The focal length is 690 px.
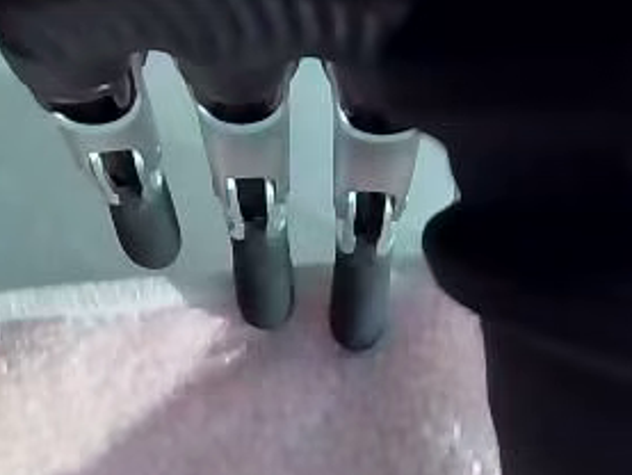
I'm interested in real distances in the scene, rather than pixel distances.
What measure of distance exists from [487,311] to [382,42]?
1.04 inches

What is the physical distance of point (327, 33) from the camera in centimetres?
7.6

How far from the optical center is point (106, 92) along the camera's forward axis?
0.12 meters

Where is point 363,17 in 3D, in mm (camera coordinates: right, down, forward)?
(5, -19, 67)

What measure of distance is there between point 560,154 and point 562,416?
21 mm

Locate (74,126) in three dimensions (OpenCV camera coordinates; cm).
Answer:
(-4.2, -1.9, 13.4)

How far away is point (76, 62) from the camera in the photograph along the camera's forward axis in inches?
3.87

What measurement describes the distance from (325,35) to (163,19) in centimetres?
2.0

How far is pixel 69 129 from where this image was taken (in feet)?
0.45

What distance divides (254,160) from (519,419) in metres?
0.09

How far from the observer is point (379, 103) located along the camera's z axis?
7.3 centimetres

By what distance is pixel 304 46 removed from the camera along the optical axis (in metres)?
0.08

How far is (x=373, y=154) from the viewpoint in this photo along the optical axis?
135 millimetres

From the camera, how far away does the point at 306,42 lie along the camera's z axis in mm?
81

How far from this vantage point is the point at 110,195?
6.05 inches

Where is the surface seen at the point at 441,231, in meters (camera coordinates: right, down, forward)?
(0.012, -0.001, 0.065)

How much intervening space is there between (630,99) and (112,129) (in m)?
0.11
